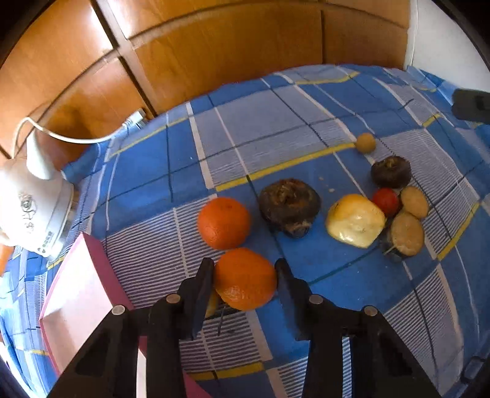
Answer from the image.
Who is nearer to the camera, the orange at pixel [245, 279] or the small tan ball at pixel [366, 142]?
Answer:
The orange
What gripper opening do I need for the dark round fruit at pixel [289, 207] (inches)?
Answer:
1.9 in
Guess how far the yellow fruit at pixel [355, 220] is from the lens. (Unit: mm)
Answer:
119 mm
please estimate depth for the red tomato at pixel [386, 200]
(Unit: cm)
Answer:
12.2 cm
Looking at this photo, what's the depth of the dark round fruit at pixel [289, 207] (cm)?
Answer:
13.3 cm
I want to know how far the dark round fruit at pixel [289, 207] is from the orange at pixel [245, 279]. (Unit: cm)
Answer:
6.2 cm
